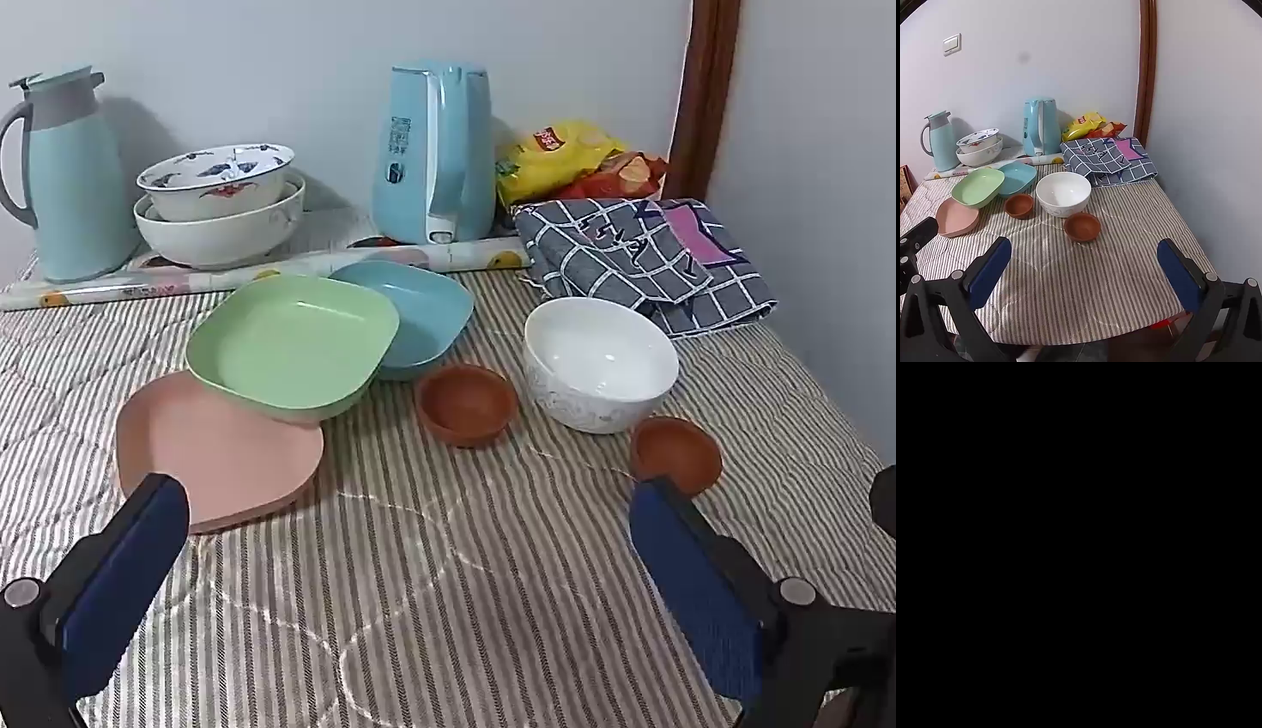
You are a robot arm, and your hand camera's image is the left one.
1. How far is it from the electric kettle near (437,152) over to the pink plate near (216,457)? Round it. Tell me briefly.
About 0.33 m, straight-line.
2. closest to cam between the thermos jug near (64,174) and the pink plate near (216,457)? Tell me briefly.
The pink plate, it seems.
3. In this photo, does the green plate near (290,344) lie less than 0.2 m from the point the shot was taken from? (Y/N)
N.
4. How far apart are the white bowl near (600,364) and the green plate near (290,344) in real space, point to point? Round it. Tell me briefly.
Estimated: 0.25 m.
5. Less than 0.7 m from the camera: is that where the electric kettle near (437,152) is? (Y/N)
Y.
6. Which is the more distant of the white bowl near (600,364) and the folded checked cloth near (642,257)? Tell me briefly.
The folded checked cloth sits farther back.
